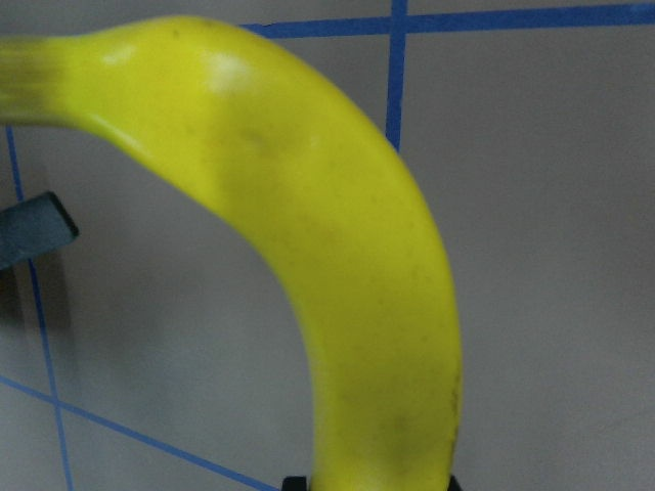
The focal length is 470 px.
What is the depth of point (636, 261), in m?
0.267
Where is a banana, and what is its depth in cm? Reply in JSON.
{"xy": [210, 104], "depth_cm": 8.2}
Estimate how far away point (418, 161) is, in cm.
30.5
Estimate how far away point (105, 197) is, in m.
0.439
